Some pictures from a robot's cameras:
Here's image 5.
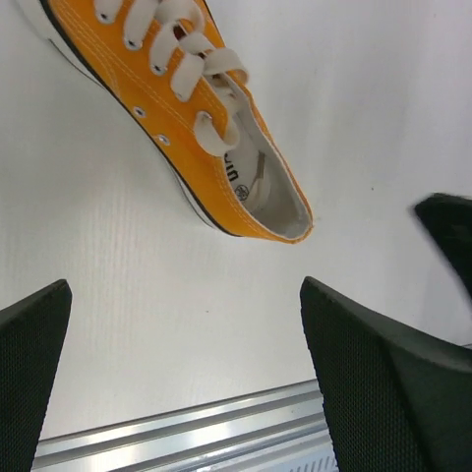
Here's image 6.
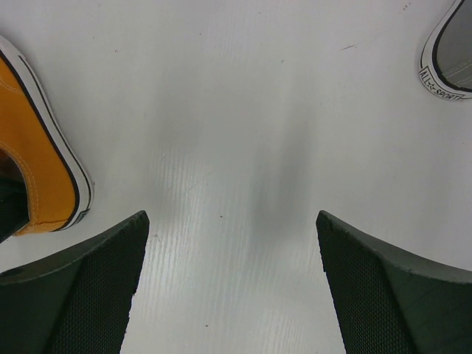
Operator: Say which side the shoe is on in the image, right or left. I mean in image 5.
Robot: left
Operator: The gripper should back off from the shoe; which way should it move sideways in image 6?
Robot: right
